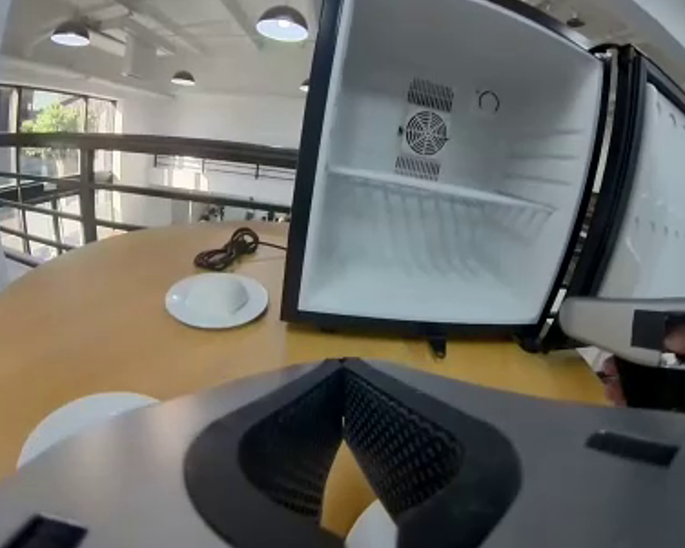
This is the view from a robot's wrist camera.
The point at column 527, row 75 is at a depth of 33 cm.
The point at column 265, row 226 is at a depth of 75 cm.
The point at column 348, row 412 is at a depth of 11 cm.
